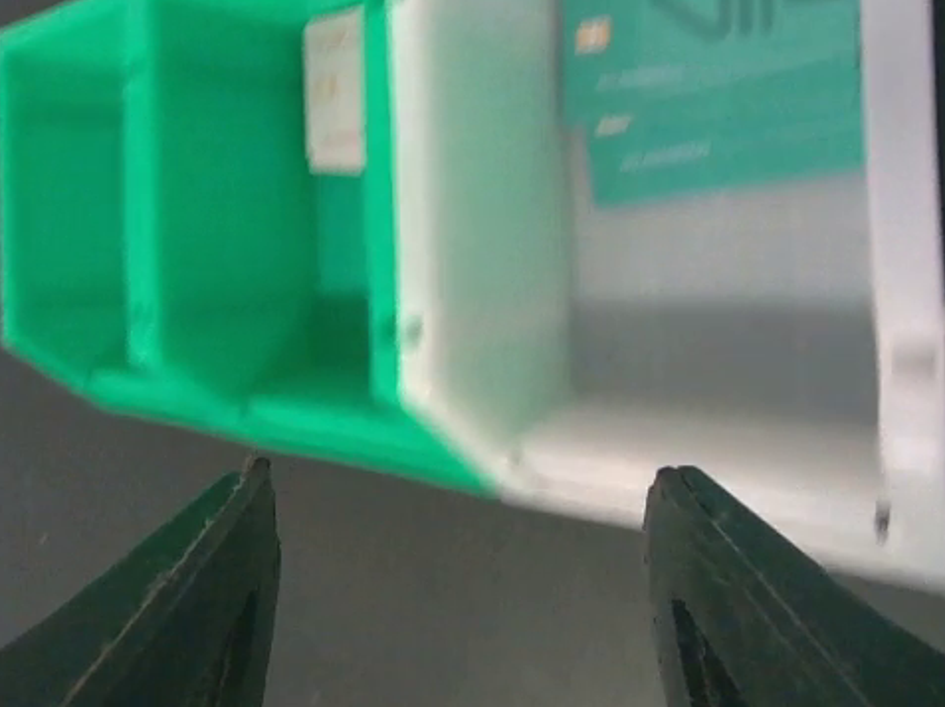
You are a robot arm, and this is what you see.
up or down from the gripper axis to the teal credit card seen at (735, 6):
up
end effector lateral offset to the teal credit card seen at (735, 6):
right: 78 mm
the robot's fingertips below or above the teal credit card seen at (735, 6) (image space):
below
